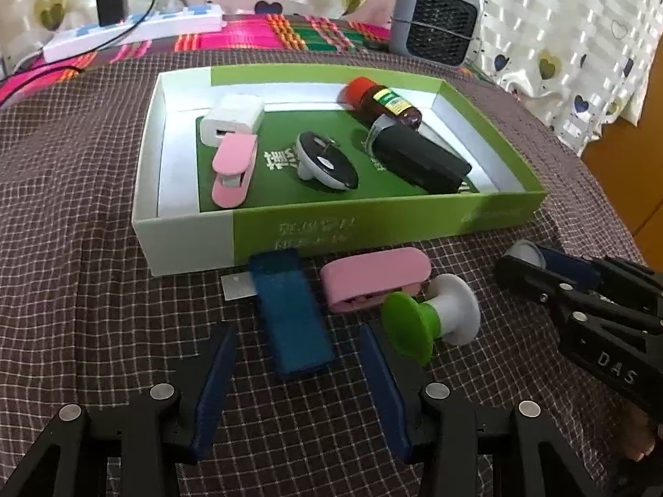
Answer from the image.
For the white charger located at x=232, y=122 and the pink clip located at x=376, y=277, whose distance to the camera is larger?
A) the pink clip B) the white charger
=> B)
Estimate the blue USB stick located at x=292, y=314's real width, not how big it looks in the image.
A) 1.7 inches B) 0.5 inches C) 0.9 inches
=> C)
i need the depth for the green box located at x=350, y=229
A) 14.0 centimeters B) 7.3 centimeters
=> A)
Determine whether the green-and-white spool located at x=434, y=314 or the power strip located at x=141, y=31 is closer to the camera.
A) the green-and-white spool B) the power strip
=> A)
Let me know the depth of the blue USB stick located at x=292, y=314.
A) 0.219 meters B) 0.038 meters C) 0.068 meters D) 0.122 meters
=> D)
